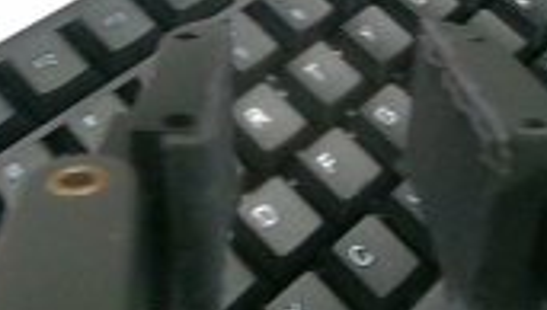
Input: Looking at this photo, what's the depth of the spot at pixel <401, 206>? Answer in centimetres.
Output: 14.8 cm
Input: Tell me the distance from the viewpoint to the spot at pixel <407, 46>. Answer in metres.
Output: 0.169 m
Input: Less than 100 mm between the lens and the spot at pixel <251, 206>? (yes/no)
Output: No
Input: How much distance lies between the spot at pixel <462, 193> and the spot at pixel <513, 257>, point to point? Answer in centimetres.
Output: 1.0 cm
